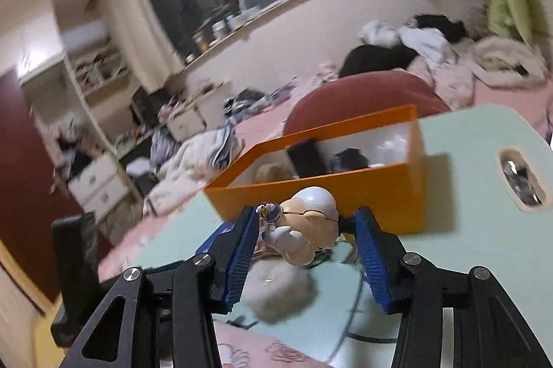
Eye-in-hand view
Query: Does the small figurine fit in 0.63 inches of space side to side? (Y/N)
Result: N.
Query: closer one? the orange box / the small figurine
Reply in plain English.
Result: The small figurine is closer to the camera.
